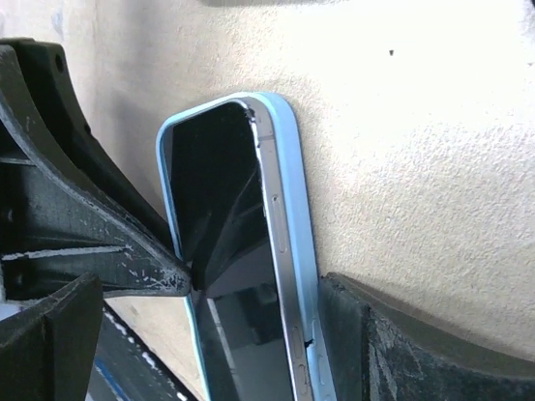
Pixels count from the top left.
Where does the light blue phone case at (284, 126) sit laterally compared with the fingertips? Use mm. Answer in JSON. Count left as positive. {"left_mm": -25}
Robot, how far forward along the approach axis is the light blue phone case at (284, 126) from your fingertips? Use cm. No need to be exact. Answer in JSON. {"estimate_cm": 3}
